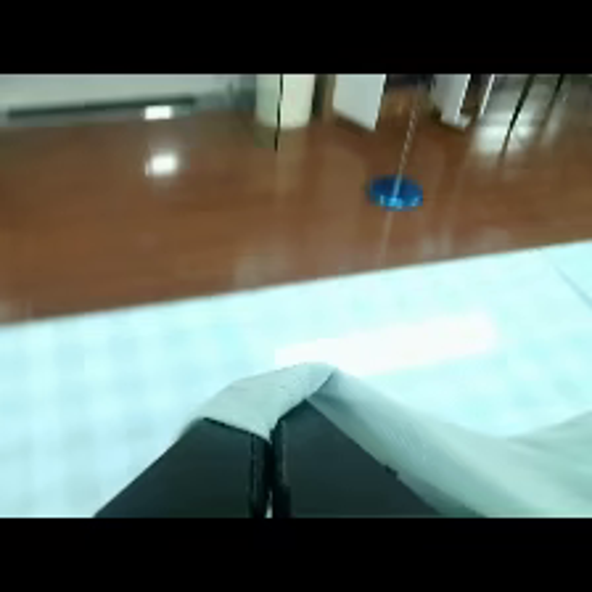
**Of pixel 527,257 and pixel 93,218, which sits deeper in the scene?
[A] pixel 527,257 [B] pixel 93,218**
[B]

**If I'm looking through this camera, how far away is pixel 450,313?
[A] 1.80 metres [B] 1.03 metres**
[B]

**Pixel 527,257 is how far from pixel 429,104?
[A] 1.06 metres [B] 1.63 metres**
[B]

**Is pixel 479,294 or pixel 181,99 the nearer one?
[A] pixel 479,294 [B] pixel 181,99**
[A]

